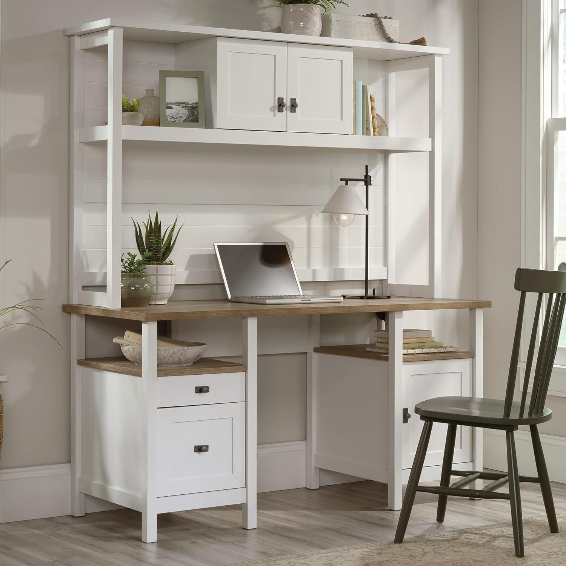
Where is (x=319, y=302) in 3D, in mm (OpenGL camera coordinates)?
(144, -79, -5973)

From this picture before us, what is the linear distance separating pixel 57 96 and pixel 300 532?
1928 mm

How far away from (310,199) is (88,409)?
157 centimetres

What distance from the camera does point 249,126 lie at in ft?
19.2

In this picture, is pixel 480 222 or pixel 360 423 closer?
pixel 360 423

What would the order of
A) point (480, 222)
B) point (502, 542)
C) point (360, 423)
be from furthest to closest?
point (480, 222), point (360, 423), point (502, 542)

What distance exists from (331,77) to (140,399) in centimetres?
173

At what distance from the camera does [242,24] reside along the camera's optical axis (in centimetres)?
637

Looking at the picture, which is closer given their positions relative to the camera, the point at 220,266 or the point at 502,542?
the point at 502,542

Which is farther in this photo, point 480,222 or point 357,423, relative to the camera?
point 480,222

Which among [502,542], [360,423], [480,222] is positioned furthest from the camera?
[480,222]

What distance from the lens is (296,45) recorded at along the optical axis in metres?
6.01

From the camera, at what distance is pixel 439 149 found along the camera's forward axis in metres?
6.62

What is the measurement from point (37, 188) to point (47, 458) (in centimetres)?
106

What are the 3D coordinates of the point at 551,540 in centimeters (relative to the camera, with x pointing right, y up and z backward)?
(93, -90, -521)

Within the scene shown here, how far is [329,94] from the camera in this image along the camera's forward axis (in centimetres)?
615

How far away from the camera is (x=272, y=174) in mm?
6572

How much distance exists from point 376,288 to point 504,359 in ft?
2.69

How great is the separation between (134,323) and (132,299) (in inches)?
23.5

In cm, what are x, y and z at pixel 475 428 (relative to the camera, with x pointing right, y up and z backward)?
(82, -62, -636)

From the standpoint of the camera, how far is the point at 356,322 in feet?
22.8

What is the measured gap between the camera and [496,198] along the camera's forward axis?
294 inches

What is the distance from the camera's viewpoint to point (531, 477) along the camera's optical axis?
17.7 ft
